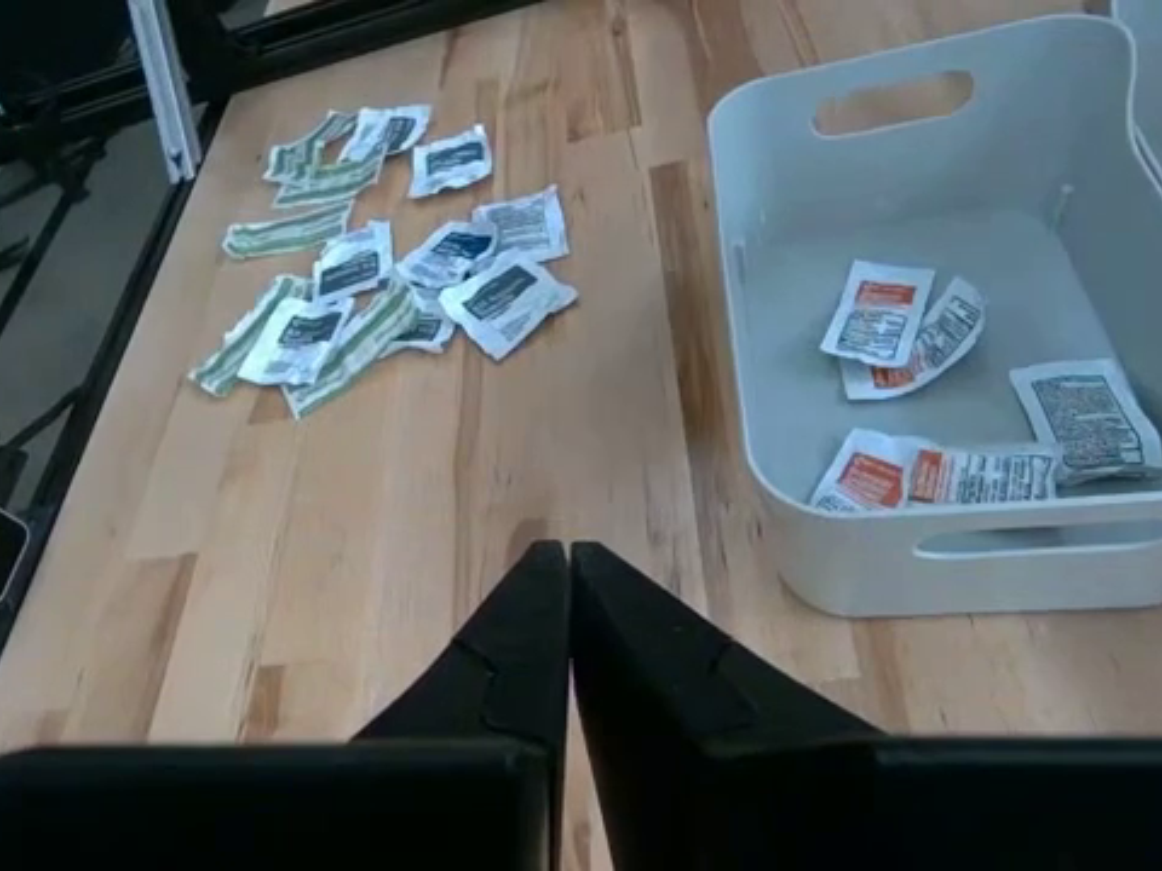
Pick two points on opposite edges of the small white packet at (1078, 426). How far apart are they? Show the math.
Actual span ≈ 3.2 cm
Opposite edges: (1043, 442), (1136, 402)
Span in the image = √((1136 - 1043)² + (442 - 402)²) = 101 px
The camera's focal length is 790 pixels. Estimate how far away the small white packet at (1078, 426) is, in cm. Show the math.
Distance from the camera = focal length × actual span / span in the image = 790 × 3.2 / 101 = 25.0 cm
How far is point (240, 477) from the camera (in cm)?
37.3
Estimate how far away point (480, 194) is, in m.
0.448
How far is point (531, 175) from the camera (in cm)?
44.6
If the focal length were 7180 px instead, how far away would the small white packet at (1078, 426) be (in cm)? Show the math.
Distance from the camera = focal length × actual span / span in the image = 7180 × 3.2 / 101 = 227.5 cm
